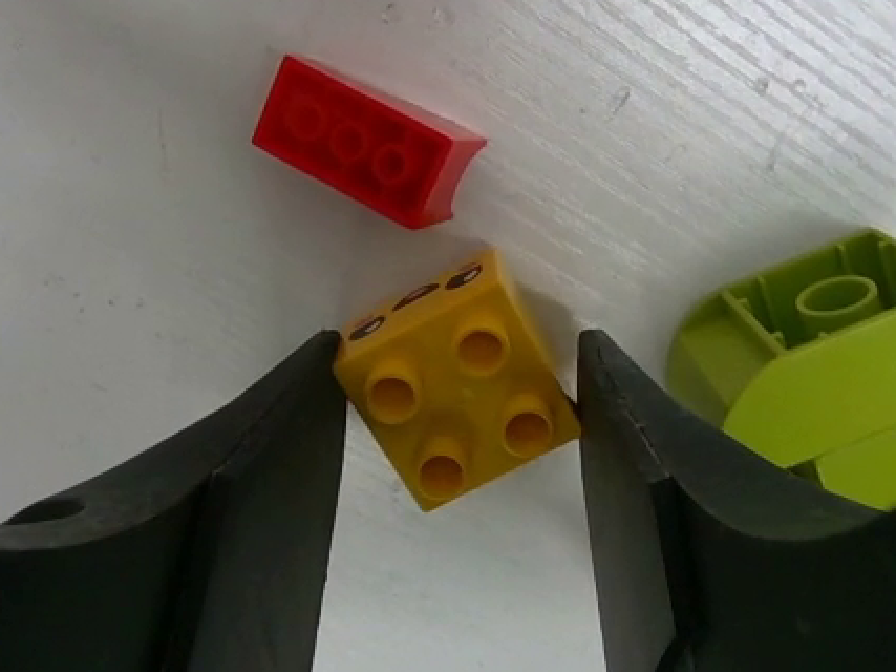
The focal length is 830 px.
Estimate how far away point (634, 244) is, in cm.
15.3
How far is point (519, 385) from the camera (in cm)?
13.4
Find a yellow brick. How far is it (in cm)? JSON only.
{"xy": [443, 368], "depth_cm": 13.3}
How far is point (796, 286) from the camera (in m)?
0.153
